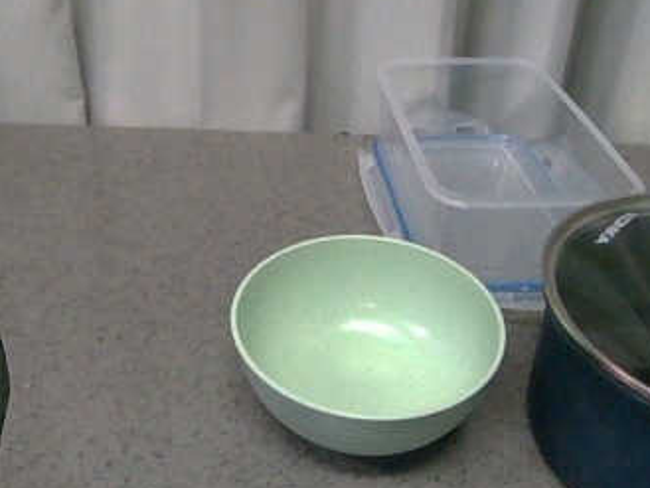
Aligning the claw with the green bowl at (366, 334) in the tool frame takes 6 cm to the right and 24 cm down.
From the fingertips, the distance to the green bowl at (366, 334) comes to 36 cm.
